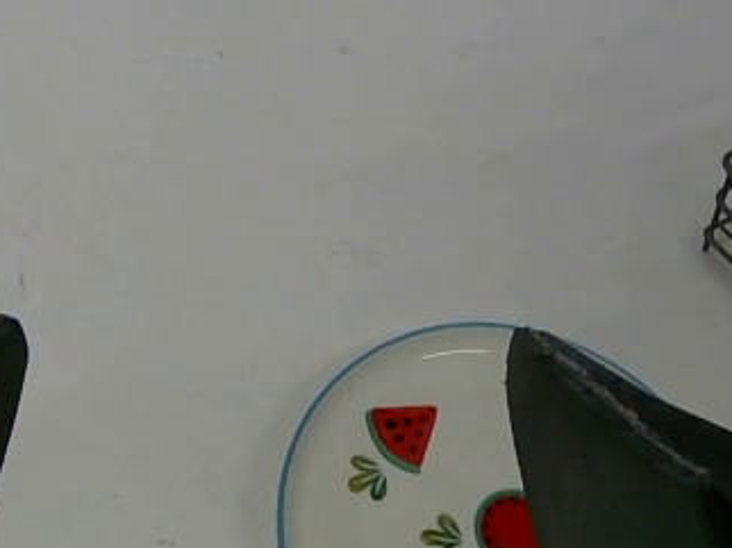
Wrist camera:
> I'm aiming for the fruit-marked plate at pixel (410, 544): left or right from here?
right
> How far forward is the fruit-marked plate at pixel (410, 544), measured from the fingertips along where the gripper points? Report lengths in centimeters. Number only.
6.2
